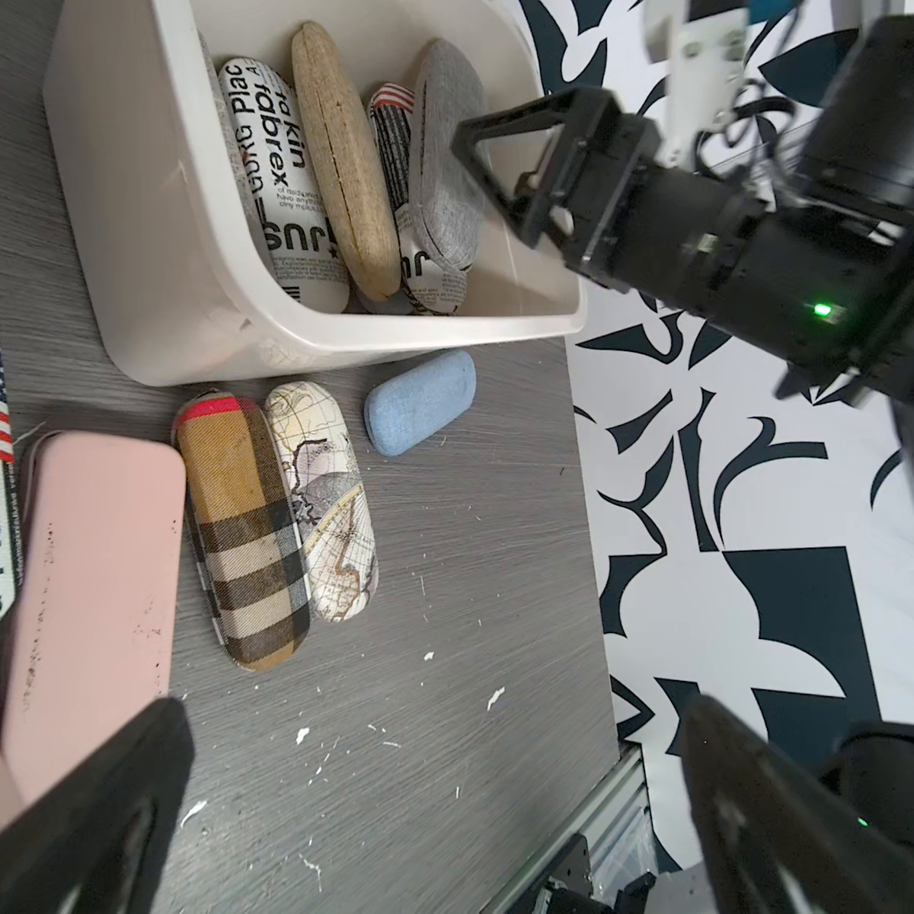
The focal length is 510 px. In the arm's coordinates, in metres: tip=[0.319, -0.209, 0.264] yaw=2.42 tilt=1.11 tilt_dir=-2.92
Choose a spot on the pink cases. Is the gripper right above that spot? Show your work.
Pink cases: at (99, 592)
Going straight down, the gripper lands at: (56, 673)
Gap right in the image ≈ 0.011 m
Gap up in the image ≈ 0.033 m
Image right, in the arm's axes = (cos(yaw), sin(yaw)) = (cos(2.42), sin(2.42)) = (-0.751, 0.661)
Image up, in the arm's axes = (-sin(yaw), cos(yaw)) = (-0.661, -0.751)
Move = gap right * image right + gap up * image up = 0.011 * (-0.751, 0.661) + 0.033 * (-0.661, -0.751) = (-0.030, -0.018) m
Target = tip + move = (0.319, -0.209) + (-0.030, -0.018) = (0.289, -0.227) m
Length of the move = sqrt((-0.030)^2 + (-0.018)^2) = 0.035 m
Lined up (within 0.02 m)? 0.035 >= 0.02, so no
